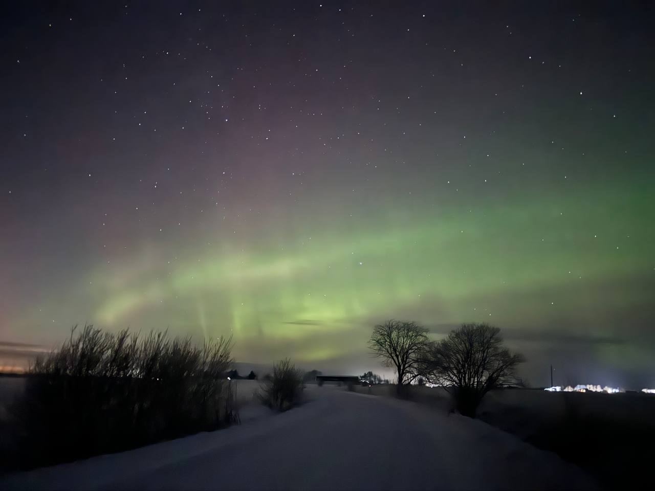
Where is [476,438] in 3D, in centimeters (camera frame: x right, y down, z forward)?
(483, 624, 1444)

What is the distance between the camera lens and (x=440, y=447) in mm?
11883

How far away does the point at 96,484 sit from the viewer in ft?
26.5

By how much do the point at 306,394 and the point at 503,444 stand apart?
23.5 m

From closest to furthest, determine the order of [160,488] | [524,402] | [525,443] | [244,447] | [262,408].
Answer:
1. [160,488]
2. [244,447]
3. [525,443]
4. [262,408]
5. [524,402]

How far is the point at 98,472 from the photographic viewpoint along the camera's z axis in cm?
896

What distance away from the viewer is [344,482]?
8195mm

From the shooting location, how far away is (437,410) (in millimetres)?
29312

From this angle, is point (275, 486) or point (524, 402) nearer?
point (275, 486)

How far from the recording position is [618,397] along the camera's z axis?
3516cm

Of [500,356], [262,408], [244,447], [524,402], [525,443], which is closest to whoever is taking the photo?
[244,447]

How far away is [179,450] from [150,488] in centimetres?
330

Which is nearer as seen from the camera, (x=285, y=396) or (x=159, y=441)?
(x=159, y=441)

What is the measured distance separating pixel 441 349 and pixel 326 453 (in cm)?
4053

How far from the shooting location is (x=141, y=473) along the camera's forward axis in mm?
8516

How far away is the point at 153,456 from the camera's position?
10227 millimetres

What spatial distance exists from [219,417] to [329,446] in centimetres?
612

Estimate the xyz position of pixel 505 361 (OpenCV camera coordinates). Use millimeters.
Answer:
(17109, 11169, 42781)

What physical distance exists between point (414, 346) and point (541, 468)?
61979mm

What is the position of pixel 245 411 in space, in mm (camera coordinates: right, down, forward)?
(-3796, 7698, 20609)

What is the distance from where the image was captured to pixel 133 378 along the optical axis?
12.5 meters

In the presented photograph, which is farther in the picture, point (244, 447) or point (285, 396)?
point (285, 396)

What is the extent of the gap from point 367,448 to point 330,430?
2.96 meters
